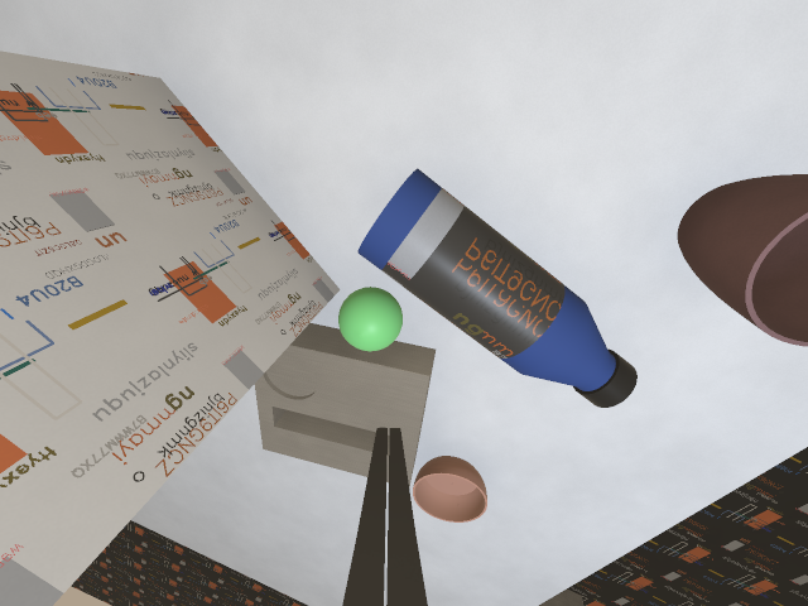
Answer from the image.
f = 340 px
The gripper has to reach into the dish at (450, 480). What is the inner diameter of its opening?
2 inches

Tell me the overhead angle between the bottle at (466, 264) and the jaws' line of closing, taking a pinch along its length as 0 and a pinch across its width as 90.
33 degrees

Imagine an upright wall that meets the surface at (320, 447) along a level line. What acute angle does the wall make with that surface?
90 degrees

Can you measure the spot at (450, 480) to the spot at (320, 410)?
5 inches

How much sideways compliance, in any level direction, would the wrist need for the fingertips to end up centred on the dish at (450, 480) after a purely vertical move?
7 inches

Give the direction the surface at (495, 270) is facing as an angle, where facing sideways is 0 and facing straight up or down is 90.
52 degrees

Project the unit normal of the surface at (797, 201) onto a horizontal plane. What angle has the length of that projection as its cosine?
1 degree

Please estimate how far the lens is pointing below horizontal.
61 degrees

